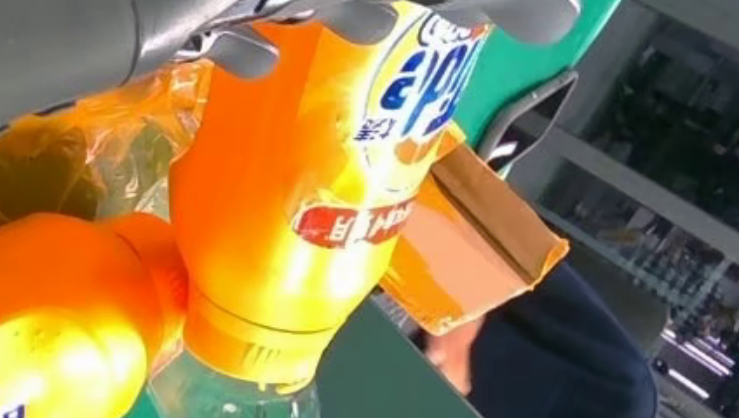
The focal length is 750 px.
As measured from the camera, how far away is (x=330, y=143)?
0.191 metres

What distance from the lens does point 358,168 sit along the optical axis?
19.9cm

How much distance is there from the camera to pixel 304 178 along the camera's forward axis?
0.196m

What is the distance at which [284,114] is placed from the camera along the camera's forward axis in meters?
0.187

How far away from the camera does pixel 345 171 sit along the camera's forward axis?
197mm

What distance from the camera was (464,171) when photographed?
1.303ft
